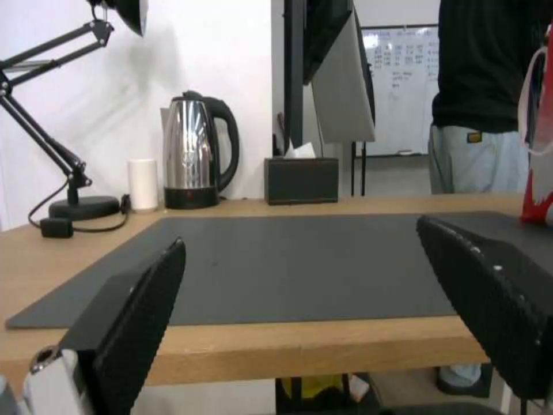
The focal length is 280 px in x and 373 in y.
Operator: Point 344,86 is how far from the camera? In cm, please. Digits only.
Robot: 181.2
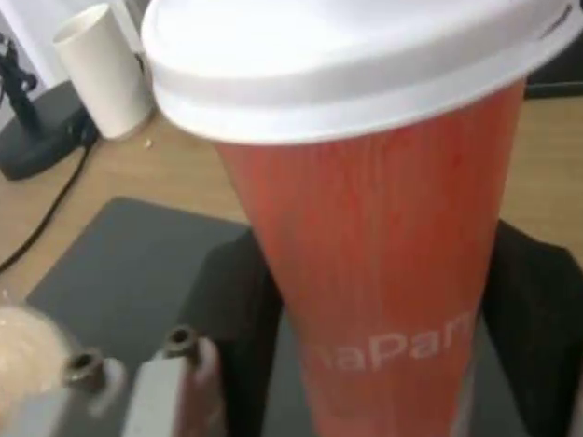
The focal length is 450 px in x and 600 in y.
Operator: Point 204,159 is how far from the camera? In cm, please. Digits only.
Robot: 45.2
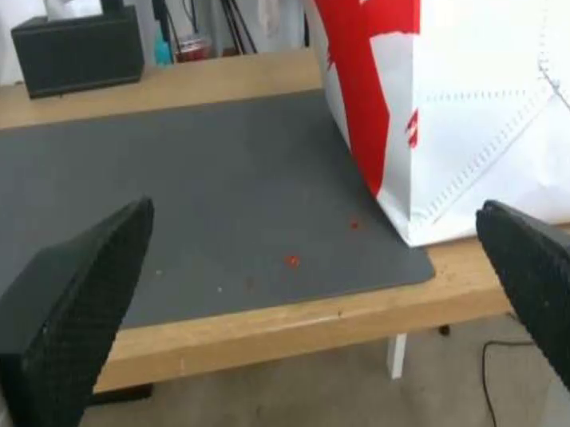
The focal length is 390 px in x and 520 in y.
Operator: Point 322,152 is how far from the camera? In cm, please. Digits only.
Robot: 47.0
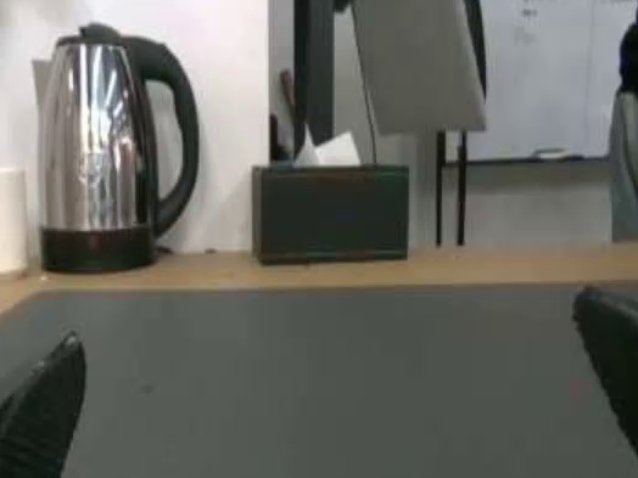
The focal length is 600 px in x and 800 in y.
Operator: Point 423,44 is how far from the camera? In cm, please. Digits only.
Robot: 191.5
